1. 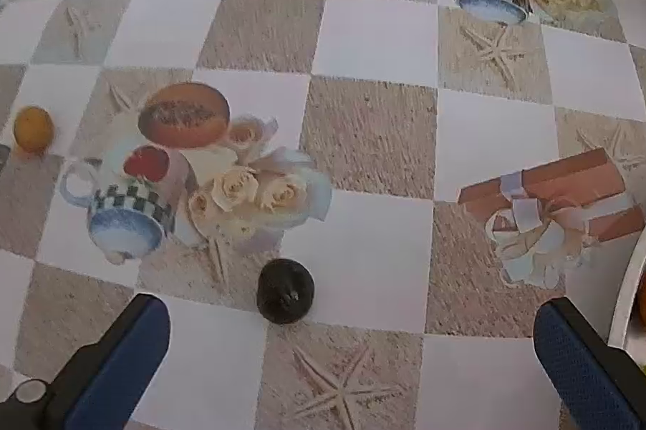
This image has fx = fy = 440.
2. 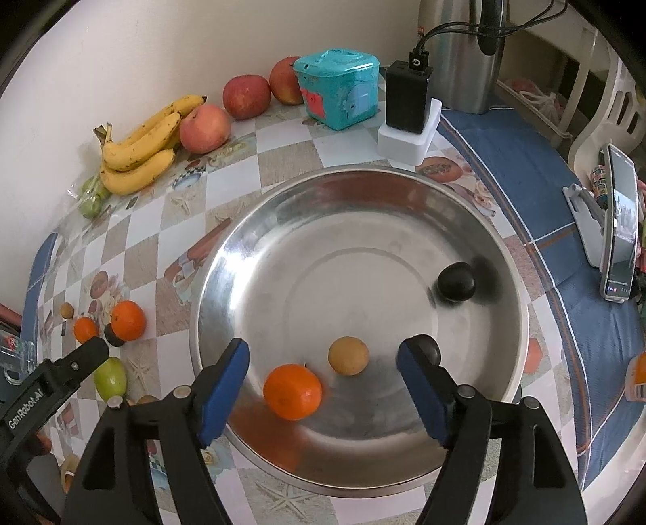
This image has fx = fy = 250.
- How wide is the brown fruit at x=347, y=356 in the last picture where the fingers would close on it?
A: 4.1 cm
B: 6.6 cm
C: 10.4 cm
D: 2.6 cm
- D
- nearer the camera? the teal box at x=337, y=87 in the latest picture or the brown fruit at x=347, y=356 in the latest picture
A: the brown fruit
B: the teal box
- A
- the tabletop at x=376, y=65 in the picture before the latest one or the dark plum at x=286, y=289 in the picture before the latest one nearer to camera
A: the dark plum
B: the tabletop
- A
